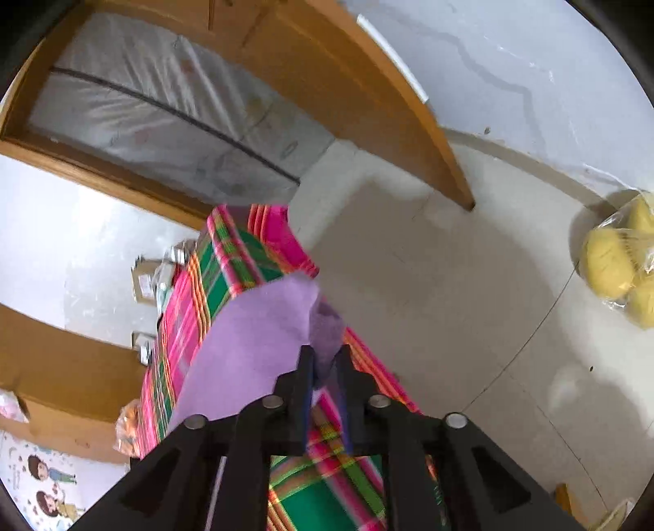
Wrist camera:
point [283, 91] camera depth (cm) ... 101
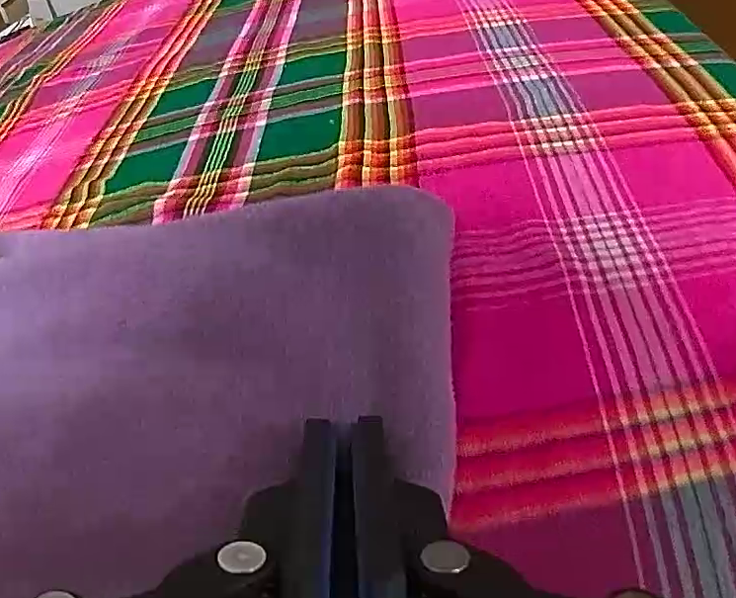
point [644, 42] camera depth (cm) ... 29
